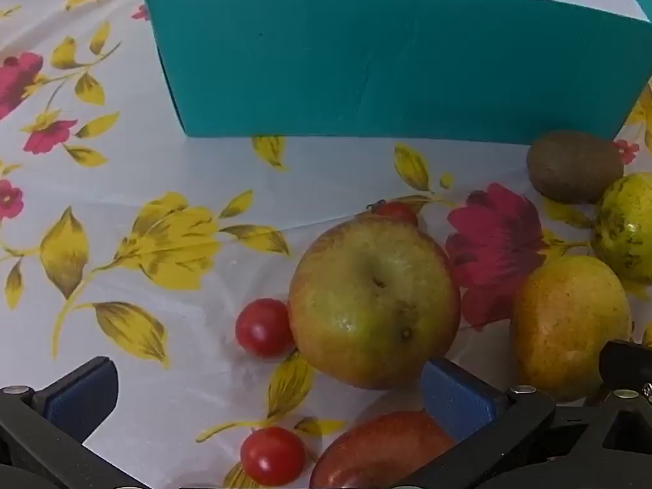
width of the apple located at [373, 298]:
7 cm
